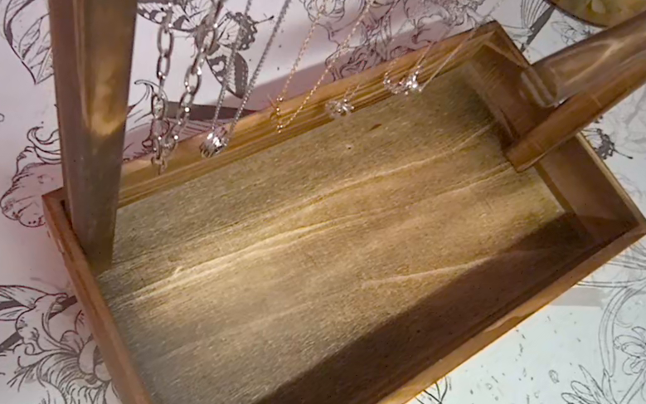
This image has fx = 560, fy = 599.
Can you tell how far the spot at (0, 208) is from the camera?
25.5 cm
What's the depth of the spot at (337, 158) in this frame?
34.0 cm
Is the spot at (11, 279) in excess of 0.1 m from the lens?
yes
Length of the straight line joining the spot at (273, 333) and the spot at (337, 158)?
11.0 cm
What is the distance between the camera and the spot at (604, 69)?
21.6 cm
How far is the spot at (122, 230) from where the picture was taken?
27.1 cm
